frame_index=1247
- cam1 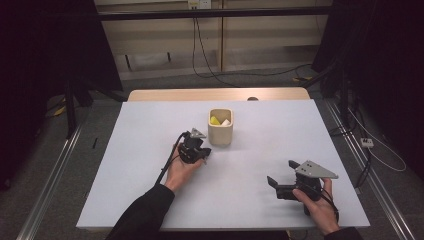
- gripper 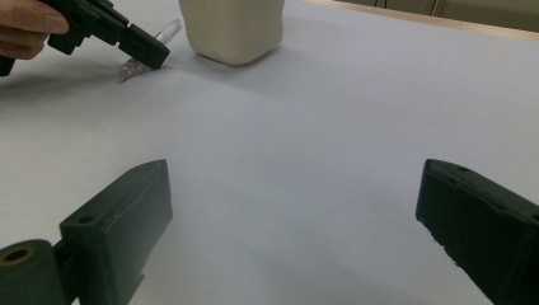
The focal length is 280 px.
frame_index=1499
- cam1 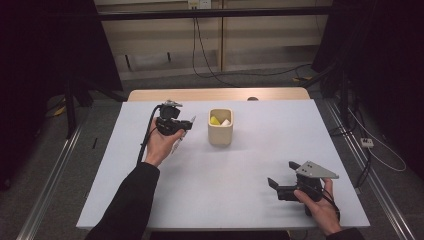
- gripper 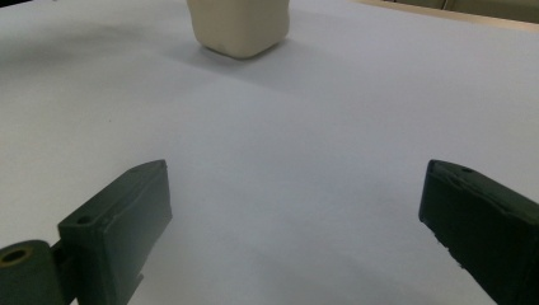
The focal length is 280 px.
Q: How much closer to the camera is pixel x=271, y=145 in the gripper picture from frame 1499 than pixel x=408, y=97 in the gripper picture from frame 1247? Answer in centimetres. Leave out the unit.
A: 4.6
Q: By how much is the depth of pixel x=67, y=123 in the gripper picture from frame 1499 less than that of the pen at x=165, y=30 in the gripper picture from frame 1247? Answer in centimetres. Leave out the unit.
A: 11.7
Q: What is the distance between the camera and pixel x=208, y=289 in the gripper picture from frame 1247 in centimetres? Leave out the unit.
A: 12.1
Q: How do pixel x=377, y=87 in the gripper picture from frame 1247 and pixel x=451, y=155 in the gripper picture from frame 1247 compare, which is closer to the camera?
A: pixel x=451, y=155 in the gripper picture from frame 1247
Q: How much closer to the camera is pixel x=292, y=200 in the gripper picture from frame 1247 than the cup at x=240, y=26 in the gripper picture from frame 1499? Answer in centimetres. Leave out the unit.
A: 8.3
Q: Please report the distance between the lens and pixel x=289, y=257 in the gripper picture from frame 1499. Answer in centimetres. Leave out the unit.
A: 12.7
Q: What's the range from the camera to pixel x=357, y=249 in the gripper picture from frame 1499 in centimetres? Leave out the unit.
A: 12.9
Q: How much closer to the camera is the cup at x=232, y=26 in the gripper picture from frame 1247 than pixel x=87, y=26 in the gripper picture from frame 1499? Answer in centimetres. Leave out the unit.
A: 11.6
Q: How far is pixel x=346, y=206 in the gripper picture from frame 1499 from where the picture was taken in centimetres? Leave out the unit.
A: 14.6
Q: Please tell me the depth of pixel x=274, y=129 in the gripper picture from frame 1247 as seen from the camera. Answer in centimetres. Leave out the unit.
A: 20.0
